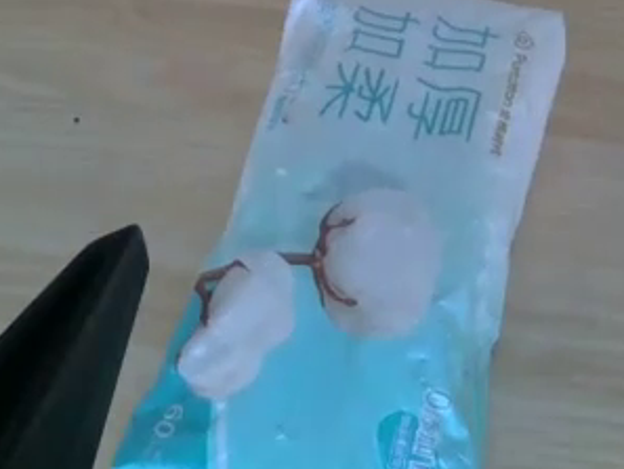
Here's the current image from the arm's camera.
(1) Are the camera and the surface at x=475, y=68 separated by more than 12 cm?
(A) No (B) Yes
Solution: B
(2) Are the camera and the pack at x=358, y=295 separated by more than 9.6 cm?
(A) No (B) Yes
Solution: B
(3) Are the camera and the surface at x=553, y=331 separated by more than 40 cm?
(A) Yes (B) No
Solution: B
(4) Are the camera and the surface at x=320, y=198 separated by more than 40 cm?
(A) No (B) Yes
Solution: A
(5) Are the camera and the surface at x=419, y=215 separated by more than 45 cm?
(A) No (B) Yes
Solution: A
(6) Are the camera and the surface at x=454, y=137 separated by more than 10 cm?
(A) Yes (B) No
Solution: A
